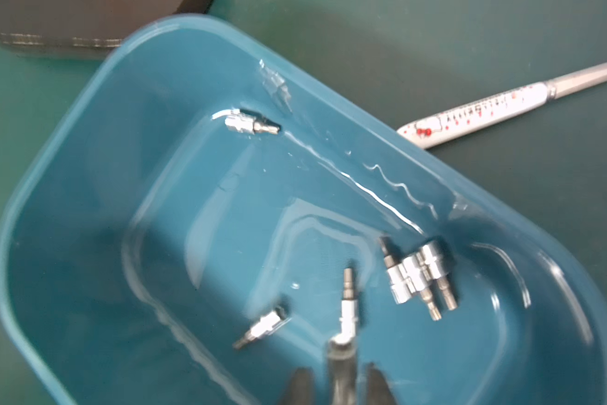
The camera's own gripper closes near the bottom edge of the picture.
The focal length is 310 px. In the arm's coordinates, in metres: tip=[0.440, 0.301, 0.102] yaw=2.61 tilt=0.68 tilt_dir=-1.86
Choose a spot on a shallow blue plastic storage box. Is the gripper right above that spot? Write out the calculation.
Shallow blue plastic storage box: pixel (171, 222)
Spot straight below the gripper: (327, 391)
Error right in the picture ≈ -0.119 m
Error up in the picture ≈ 0.065 m
Picture right, in the arm's axes = (cos(yaw), sin(yaw)) = (cos(2.61), sin(2.61)) = (-0.862, 0.507)
Picture up, in the arm's axes = (-sin(yaw), cos(yaw)) = (-0.507, -0.862)
Move = error right · picture right + error up · picture up = -0.119 · (-0.862, 0.507) + 0.065 · (-0.507, -0.862) = (0.070, -0.116) m
Goal = tip + move = (0.440, 0.301) + (0.070, -0.116) = (0.510, 0.185) m
Length of the move = √(0.070² + (-0.116)²) = 0.135 m
Lined up (within 0.02 m)? 0.135 ≥ 0.02, so no
